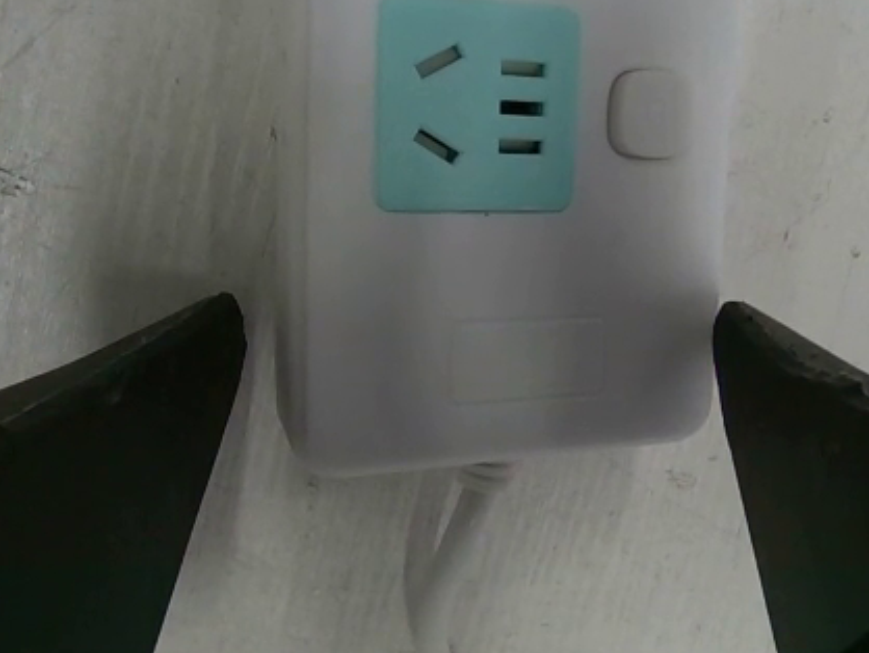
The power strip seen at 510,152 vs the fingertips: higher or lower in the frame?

higher

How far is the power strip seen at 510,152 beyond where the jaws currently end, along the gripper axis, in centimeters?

roughly 1.2 cm

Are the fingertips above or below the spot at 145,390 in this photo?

above

